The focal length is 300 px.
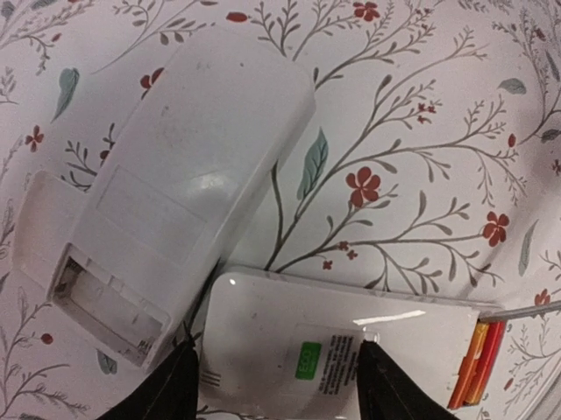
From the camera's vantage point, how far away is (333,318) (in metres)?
0.095

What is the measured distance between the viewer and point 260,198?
11.3cm

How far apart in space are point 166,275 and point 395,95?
0.116m

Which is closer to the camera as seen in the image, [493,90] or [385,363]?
[385,363]

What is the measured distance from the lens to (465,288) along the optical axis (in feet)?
0.379

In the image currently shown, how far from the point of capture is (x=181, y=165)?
0.308ft

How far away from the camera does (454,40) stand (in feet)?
0.401

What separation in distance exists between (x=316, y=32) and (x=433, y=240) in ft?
0.343

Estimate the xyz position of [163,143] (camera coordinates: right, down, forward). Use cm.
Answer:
(-3.8, -2.1, 9.4)

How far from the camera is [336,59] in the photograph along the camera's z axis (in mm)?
118

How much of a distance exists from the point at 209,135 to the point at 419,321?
0.100 metres

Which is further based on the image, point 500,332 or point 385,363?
point 500,332

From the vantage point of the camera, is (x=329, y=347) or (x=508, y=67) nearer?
(x=329, y=347)

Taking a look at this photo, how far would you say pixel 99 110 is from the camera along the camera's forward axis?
0.111 m

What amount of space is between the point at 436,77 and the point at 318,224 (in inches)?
3.60

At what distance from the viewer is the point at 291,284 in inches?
3.77

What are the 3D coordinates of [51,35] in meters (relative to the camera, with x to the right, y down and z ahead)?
(-0.123, -0.093, 0.111)

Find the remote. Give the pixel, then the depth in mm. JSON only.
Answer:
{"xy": [263, 332], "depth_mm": 94}
